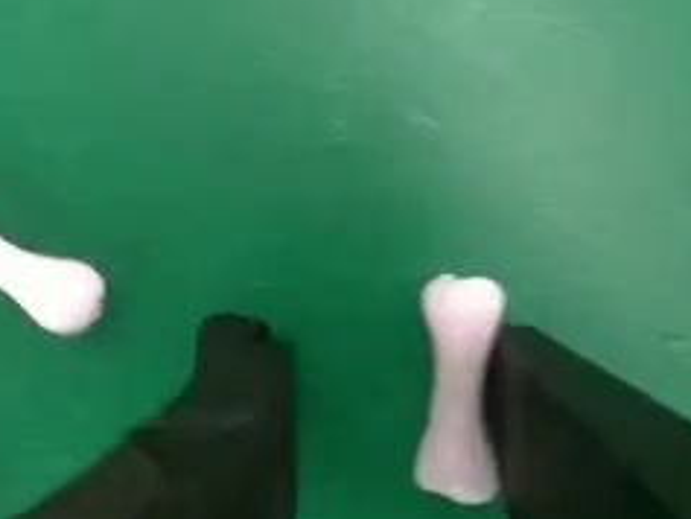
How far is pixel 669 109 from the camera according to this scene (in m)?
0.108

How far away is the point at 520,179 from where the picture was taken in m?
0.108

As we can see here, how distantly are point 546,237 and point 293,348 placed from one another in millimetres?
32

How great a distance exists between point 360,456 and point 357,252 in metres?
0.023

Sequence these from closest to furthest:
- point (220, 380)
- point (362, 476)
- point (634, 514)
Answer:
1. point (634, 514)
2. point (220, 380)
3. point (362, 476)

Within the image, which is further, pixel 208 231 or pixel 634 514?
pixel 208 231

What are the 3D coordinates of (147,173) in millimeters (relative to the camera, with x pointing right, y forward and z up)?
(-23, 106, 10)

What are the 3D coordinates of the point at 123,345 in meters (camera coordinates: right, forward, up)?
(-0.025, 0.108, -0.010)

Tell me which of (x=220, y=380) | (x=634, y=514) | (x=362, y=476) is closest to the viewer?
(x=634, y=514)

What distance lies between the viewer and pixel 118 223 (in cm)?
10.7

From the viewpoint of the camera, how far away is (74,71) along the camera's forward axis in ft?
0.346

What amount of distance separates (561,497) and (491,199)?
3.8 cm

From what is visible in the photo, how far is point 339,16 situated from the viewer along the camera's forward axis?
0.106 m

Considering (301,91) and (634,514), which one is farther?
(301,91)

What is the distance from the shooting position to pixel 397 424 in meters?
0.109

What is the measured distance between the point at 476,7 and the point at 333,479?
0.183 feet

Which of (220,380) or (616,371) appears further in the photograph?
(616,371)

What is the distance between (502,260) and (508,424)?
21 millimetres

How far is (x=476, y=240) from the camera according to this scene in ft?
0.355

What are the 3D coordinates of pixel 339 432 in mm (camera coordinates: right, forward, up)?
(-1, 109, -20)

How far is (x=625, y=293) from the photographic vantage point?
109 mm

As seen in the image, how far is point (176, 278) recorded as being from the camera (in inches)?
4.22
